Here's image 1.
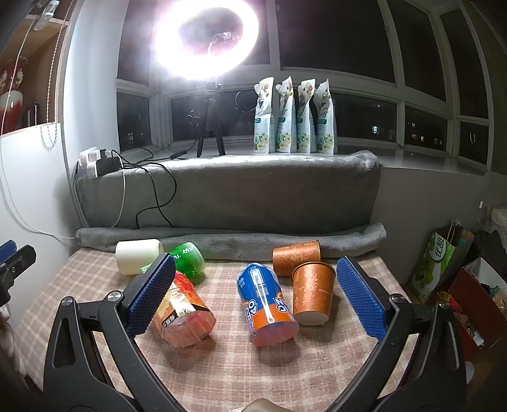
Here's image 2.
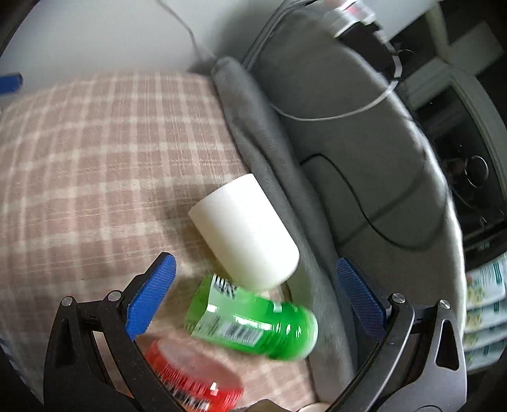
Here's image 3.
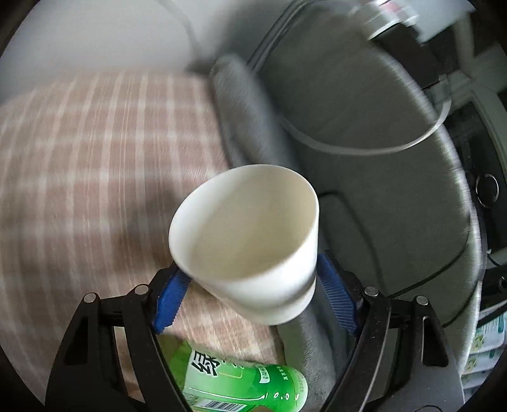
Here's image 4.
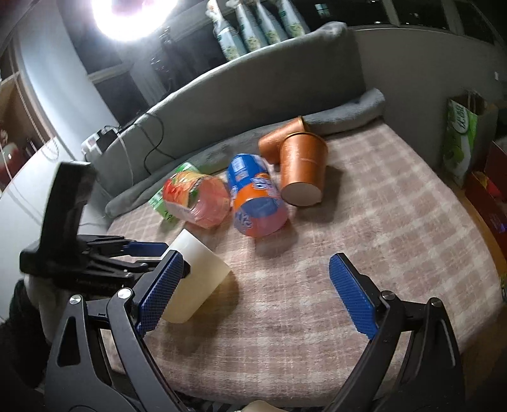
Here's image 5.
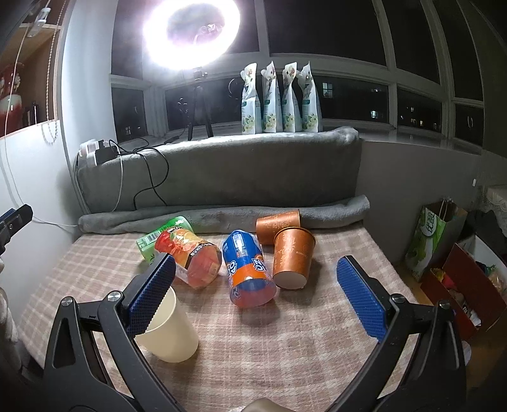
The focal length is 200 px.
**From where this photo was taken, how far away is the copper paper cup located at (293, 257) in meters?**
0.269 metres.

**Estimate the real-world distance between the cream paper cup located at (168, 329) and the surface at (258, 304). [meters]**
0.142 metres.

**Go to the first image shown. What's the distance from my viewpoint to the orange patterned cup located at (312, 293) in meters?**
0.239 metres.

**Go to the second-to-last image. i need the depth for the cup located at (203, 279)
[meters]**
0.190 metres.

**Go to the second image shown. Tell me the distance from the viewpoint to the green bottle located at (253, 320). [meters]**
0.132 metres.

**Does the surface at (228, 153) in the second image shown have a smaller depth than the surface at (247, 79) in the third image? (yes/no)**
No.

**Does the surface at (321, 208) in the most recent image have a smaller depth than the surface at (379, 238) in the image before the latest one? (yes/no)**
No.

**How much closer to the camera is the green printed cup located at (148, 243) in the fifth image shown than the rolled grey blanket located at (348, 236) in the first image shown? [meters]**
0.062 metres.

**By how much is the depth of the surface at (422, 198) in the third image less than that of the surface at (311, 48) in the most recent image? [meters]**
0.795 metres.

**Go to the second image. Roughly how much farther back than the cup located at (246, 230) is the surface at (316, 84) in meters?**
0.057 metres.

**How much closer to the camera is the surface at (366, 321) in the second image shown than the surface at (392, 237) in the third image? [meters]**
0.053 metres.

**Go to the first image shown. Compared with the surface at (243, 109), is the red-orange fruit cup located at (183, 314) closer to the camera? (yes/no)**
Yes.

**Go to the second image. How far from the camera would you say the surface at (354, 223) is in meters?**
0.193 metres.

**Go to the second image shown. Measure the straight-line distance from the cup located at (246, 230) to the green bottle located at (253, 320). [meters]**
0.074 metres.

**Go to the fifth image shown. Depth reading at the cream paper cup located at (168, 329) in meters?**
0.148 metres.

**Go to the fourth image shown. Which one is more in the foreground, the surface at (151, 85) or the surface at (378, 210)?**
The surface at (378, 210).

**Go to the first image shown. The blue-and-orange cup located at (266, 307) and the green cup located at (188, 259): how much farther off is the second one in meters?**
0.110 metres.

